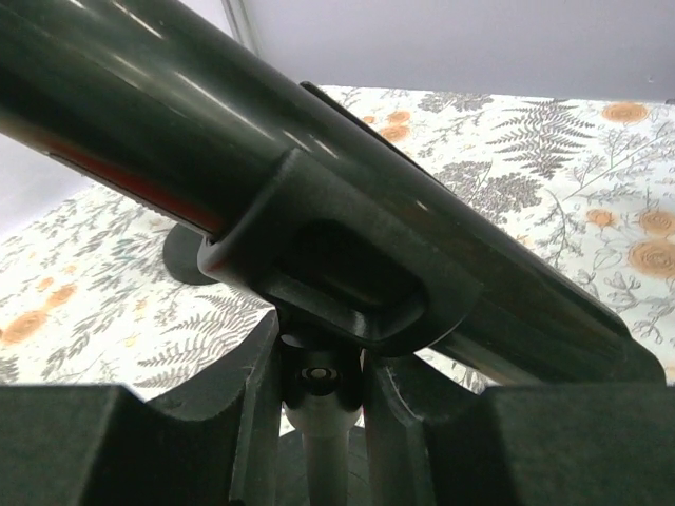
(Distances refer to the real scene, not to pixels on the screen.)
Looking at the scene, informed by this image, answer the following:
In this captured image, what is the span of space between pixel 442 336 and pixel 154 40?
0.224 feet

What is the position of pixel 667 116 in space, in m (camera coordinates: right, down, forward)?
(0.321, -0.133, 0.442)

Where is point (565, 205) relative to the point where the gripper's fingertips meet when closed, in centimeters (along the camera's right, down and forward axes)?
(19.5, -6.0, 23.0)

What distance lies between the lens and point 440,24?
606 millimetres

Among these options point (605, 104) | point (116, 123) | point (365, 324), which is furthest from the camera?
point (605, 104)

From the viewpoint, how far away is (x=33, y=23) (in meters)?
0.06

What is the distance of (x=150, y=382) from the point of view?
0.33 m

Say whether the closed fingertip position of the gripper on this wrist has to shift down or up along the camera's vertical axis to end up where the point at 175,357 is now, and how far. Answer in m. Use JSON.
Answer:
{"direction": "down", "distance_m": 0.060}

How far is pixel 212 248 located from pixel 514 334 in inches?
2.40

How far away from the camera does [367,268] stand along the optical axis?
7.9 cm

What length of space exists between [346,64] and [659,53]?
1.363ft

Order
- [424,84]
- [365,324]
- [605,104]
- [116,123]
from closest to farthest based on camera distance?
[116,123] → [365,324] → [605,104] → [424,84]

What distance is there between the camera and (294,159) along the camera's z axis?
6.9 centimetres

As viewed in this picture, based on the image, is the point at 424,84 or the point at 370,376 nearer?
the point at 370,376

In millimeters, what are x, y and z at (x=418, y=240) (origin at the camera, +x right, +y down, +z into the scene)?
(14, -2, 78)

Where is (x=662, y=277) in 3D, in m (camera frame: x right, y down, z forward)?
(0.220, 0.017, 0.306)

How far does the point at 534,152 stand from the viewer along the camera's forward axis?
44.4 cm

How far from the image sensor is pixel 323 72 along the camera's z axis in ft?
2.49

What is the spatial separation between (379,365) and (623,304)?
271 millimetres

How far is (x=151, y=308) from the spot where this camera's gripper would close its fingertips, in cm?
29.3

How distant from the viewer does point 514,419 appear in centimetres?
3.4

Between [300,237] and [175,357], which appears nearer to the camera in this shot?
[300,237]

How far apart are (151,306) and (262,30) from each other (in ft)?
1.86

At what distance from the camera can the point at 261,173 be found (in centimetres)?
6.9

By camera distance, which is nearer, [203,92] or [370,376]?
[203,92]

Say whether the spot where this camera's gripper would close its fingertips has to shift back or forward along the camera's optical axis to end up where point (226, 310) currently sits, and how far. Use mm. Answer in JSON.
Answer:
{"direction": "forward", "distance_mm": 223}

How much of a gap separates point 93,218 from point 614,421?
593 millimetres
